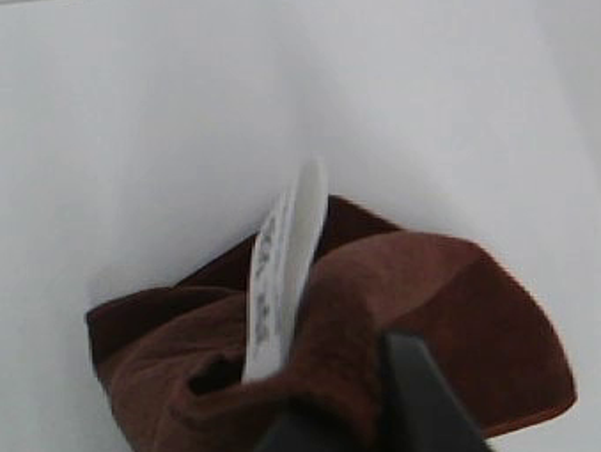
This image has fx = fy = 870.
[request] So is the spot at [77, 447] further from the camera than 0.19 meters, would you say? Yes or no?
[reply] Yes.
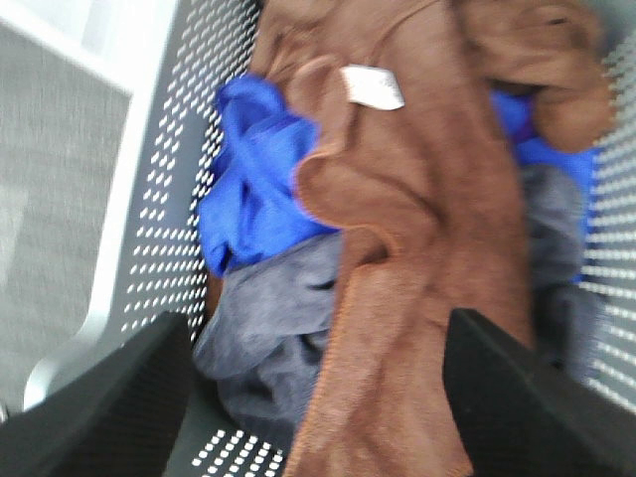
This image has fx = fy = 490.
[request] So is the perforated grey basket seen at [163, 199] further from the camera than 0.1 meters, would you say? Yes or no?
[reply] Yes.
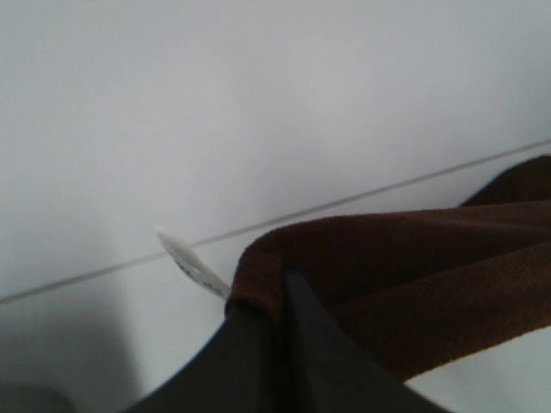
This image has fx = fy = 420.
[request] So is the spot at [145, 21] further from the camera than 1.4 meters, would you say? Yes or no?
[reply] No.
